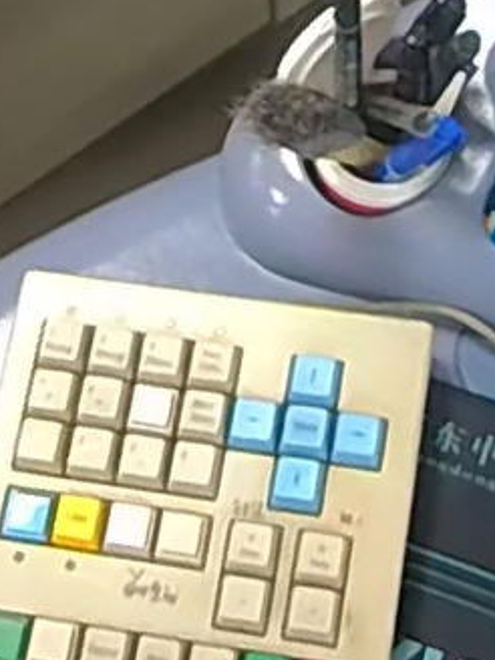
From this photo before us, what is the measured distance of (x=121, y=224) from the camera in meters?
0.510

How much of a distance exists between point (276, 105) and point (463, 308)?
0.132m

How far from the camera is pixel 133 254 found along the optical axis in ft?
1.642

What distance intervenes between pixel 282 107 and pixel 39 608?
0.638ft

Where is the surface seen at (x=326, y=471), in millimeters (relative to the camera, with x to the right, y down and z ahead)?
(28, 50, 424)

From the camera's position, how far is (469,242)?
0.444 meters

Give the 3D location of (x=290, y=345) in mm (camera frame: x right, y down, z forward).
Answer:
(16, 6, 439)

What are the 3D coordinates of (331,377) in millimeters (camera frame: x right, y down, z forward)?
(30, 17, 432)

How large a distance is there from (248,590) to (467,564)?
8.5 cm

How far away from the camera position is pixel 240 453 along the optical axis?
0.430 m

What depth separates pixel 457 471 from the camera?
17.81 inches

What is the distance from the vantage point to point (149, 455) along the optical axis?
1.417ft

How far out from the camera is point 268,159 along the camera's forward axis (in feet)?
1.572

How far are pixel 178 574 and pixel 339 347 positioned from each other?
99mm

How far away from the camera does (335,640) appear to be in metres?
0.411

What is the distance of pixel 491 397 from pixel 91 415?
0.153 metres

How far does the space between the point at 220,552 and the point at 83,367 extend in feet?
0.276

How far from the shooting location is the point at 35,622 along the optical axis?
16.67 inches
